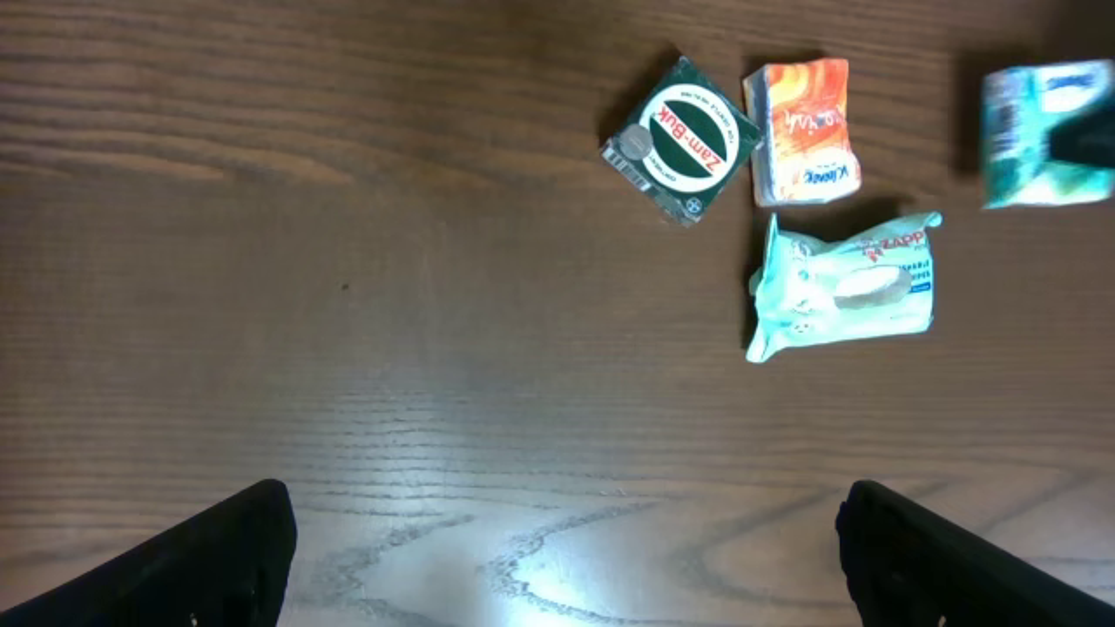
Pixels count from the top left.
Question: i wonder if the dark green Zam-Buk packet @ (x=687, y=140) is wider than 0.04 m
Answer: Yep.

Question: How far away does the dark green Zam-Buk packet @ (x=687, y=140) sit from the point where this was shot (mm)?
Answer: 297 mm.

